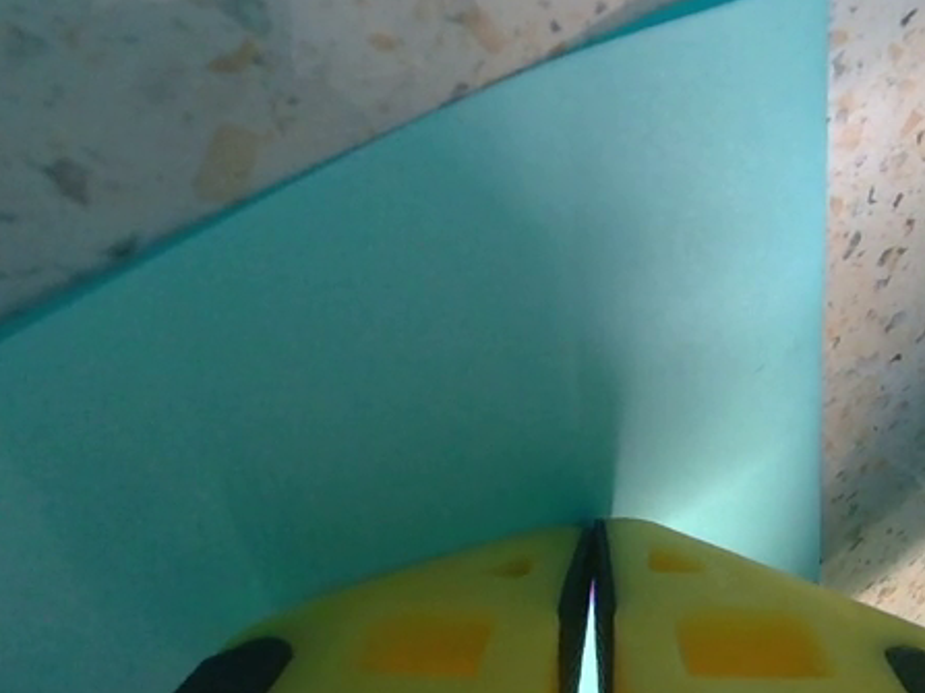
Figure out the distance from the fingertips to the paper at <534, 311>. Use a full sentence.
The Euclidean distance from the gripper fingertips to the paper at <534, 311> is 39 mm.
